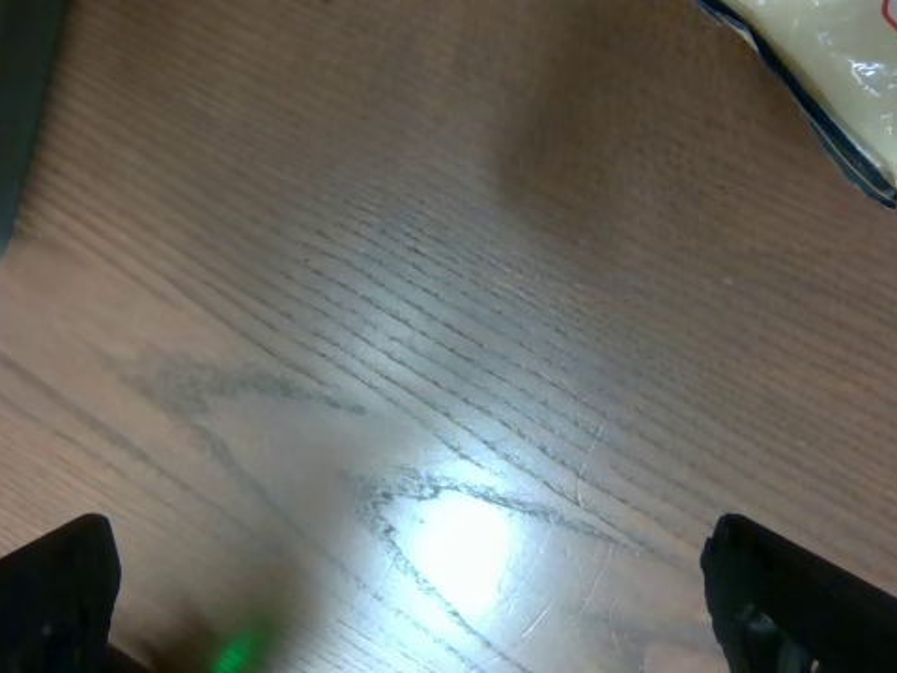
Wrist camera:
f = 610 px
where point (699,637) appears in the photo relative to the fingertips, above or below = below
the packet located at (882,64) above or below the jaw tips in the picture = above
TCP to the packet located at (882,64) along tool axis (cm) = 7.4
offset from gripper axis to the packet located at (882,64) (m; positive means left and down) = -0.105, -0.068
